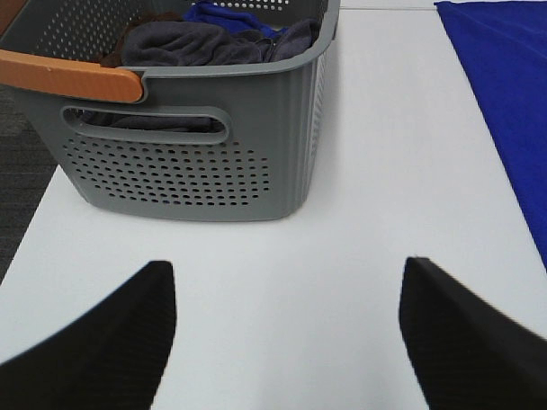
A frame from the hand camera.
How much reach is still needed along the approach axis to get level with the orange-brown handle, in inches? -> 7
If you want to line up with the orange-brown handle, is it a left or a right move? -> left
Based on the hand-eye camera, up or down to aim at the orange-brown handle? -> up
